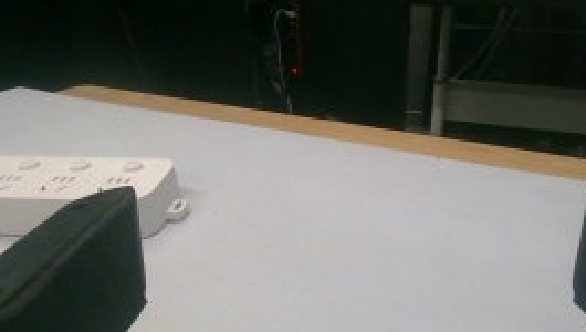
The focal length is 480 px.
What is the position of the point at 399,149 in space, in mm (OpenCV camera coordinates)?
(108, -17, 487)

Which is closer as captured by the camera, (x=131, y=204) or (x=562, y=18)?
(x=131, y=204)

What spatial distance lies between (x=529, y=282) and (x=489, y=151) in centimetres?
23.5

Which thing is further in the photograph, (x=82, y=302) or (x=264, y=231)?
(x=264, y=231)

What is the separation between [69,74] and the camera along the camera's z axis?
1404 millimetres

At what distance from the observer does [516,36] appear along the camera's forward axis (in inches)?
78.91

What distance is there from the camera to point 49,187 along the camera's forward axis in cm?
34.1

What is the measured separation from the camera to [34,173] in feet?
1.193

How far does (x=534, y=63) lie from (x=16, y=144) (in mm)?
2030

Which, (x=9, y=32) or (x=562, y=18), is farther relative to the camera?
(x=562, y=18)

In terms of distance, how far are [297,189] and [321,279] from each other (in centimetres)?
11.9

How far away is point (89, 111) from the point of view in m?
0.598

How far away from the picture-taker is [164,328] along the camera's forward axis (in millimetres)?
251

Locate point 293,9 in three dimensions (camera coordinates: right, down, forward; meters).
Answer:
(0.001, -0.700, 2.176)

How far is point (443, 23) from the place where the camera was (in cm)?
164.3

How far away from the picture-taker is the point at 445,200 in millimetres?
365

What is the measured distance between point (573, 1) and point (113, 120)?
3.129 feet
